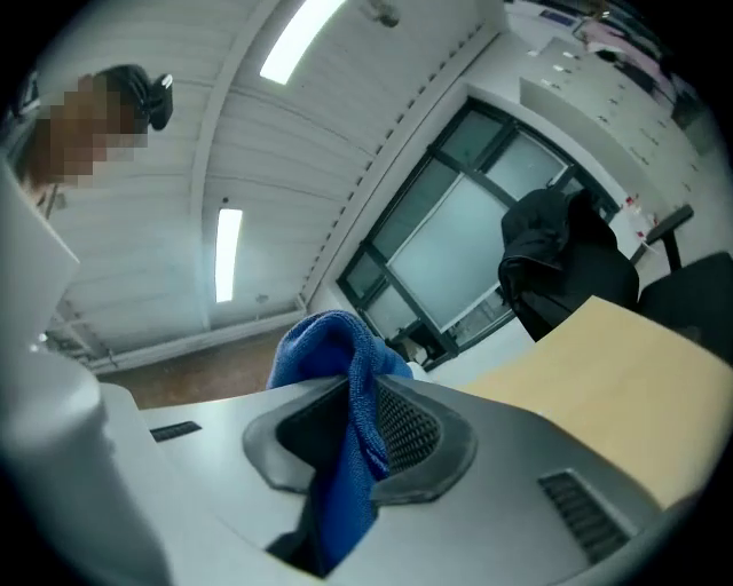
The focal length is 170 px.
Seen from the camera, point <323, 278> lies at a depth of 312 centimeters.
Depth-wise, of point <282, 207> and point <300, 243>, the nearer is point <282, 207>.
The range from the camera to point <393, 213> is 251 centimeters.
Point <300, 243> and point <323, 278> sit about 85 centimeters from each other.
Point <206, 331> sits 219 centimeters from the camera.
